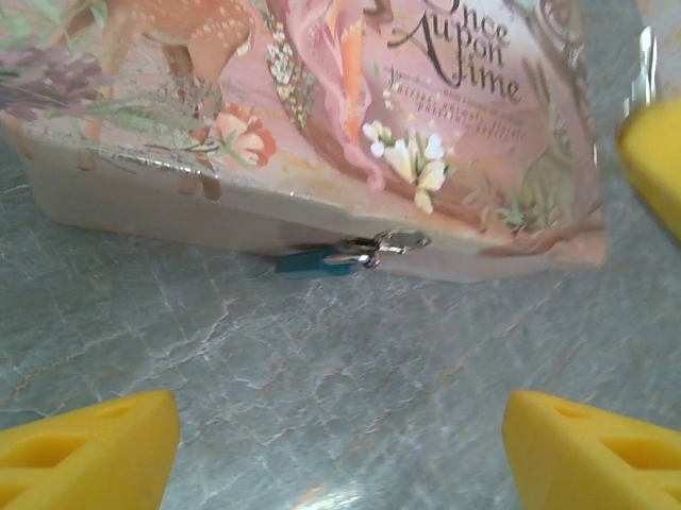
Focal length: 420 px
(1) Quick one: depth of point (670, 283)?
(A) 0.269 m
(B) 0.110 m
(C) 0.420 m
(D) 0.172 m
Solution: C
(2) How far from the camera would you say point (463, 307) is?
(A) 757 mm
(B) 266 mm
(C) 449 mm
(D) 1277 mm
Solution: B
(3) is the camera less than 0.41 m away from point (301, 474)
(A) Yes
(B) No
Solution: A
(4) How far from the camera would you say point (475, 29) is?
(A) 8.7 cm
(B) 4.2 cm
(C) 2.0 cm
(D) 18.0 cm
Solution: D
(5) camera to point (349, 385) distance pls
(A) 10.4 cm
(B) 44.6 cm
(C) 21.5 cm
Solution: C
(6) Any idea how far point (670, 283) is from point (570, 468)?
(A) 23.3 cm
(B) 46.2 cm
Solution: B
